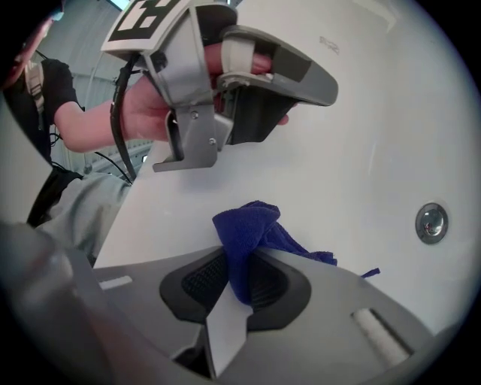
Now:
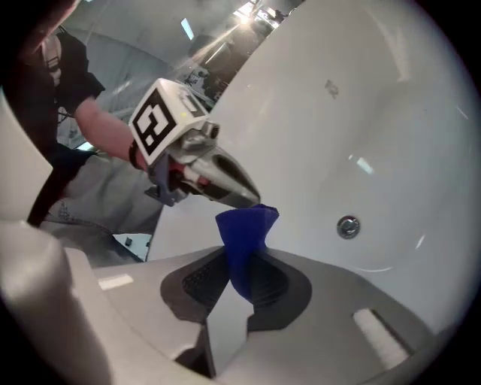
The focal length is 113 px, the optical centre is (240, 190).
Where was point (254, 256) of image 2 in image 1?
on the gripper
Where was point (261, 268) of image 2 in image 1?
on the gripper
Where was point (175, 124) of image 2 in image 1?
moved
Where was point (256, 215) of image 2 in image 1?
on the gripper
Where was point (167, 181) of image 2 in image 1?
moved
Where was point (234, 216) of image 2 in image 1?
on the gripper
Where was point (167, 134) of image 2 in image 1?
moved
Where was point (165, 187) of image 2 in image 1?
moved
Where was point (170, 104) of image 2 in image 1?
moved
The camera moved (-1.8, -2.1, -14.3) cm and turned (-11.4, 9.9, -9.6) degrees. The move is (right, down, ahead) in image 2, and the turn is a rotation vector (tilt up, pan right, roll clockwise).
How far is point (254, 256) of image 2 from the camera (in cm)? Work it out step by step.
In image 1: it moves with the camera, so can't triangulate
Depth by eye ≈ 8.6 cm
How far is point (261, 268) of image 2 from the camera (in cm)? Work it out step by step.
In image 1: it moves with the camera, so can't triangulate
Depth by eye ≈ 7.8 cm
